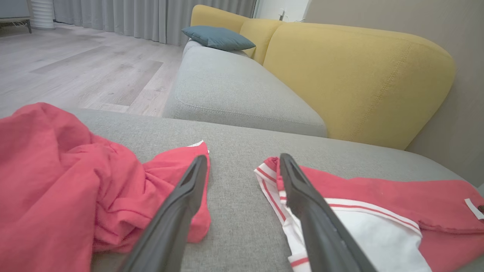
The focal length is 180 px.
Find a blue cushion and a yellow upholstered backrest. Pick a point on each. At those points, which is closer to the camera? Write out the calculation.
Blue cushion: at (217, 38), depth: about 143.0 cm
Yellow upholstered backrest: at (370, 76), depth: about 56.8 cm
Comparison: 56.8 < 143.0
Closer to the camera: yellow upholstered backrest
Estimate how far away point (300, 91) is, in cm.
92.8
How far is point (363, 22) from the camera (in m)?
0.991
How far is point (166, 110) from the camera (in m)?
0.553
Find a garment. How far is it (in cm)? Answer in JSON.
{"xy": [83, 197], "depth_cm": 12.1}
